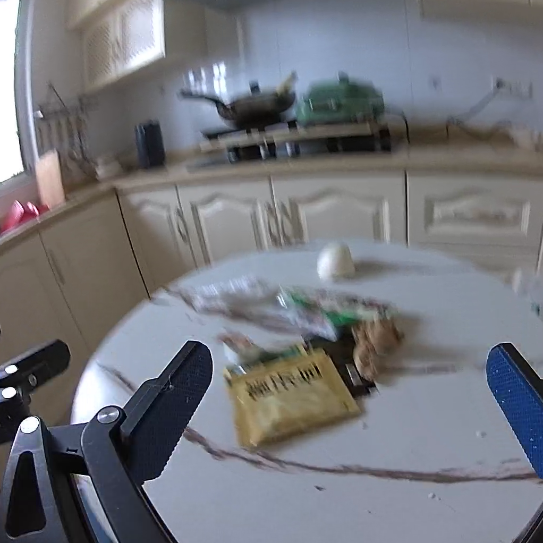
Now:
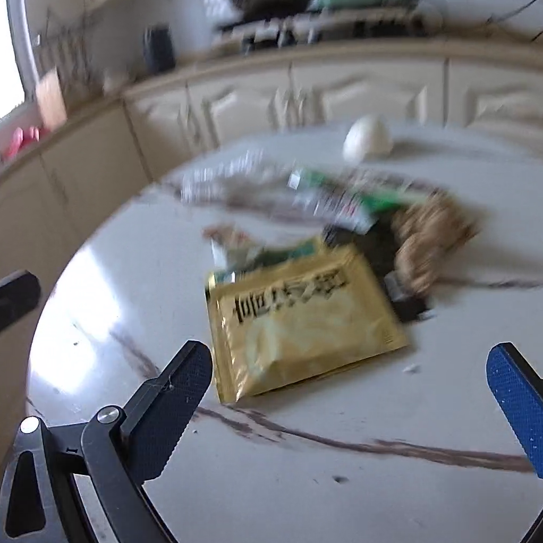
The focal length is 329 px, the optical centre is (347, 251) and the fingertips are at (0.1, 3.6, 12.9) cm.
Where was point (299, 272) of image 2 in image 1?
[287, 366]
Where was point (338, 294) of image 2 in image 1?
[314, 380]
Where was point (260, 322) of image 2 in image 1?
[265, 399]
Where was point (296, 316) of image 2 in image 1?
[288, 394]
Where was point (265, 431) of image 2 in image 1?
[271, 463]
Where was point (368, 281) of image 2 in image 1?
[333, 373]
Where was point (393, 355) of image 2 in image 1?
[351, 417]
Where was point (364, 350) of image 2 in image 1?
[332, 413]
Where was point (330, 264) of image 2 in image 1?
[307, 361]
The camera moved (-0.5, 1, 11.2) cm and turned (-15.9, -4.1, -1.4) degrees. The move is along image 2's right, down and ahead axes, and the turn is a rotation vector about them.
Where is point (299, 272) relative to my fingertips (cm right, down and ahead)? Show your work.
Same point in image 1: (287, 366)
Lens distortion: too large to triangulate
Estimated depth: about 19.5 cm
Right of the camera = (x - centre x) * depth / focal length = (299 - 347) * 19.5 / 329 = -2.8 cm
Down from the camera = (y - centre y) * depth / focal length = (272 - 251) * 19.5 / 329 = 1.2 cm
Offset = (right, down, depth) - fingertips = (-2.8, 1.2, 19.5) - (0.1, 3.6, 12.9) = (-2.9, -2.4, 6.6) cm
Would the fingertips close on that exact spot? no
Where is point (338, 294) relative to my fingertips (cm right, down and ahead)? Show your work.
Same point in image 1: (314, 380)
Lens distortion: too large to triangulate
Estimated depth: about 18.4 cm
Right of the camera = (x - centre x) * depth / focal length = (338 - 347) * 18.4 / 329 = -0.5 cm
Down from the camera = (y - centre y) * depth / focal length = (294 - 251) * 18.4 / 329 = 2.4 cm
Offset = (right, down, depth) - fingertips = (-0.5, 2.4, 18.4) - (0.1, 3.6, 12.9) = (-0.6, -1.2, 5.5) cm
Would the fingertips close on that exact spot? no
